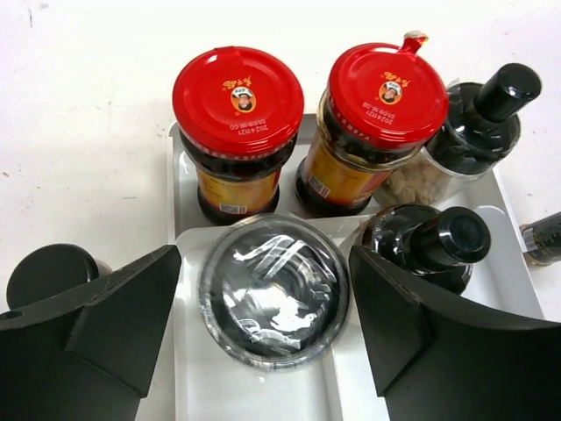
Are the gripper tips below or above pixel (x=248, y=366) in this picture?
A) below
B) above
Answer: B
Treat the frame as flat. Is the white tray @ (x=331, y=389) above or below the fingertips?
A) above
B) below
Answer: B
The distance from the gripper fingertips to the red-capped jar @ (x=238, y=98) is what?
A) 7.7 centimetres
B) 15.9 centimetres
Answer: A
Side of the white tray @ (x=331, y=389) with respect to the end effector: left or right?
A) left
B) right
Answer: B
